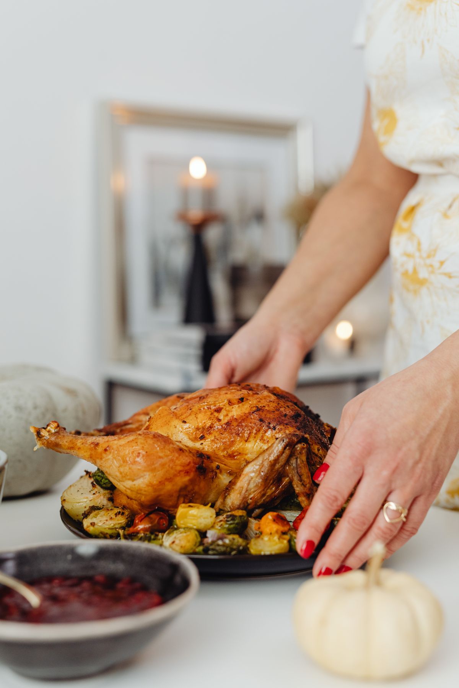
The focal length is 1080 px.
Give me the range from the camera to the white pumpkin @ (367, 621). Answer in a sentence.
From where the picture was taken, the white pumpkin @ (367, 621) is about 775mm away.
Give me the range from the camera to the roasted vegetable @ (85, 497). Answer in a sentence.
From where the picture was taken, the roasted vegetable @ (85, 497) is about 1037mm away.
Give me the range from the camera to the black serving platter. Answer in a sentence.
From where the picture was taken, the black serving platter is about 915mm away.
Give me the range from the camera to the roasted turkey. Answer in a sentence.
From where the picture was taken, the roasted turkey is about 1061mm away.
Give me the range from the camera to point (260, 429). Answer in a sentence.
From where the picture was taken, point (260, 429) is about 1060mm away.
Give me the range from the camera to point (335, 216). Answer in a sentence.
From where the picture was taken, point (335, 216) is about 1491mm away.
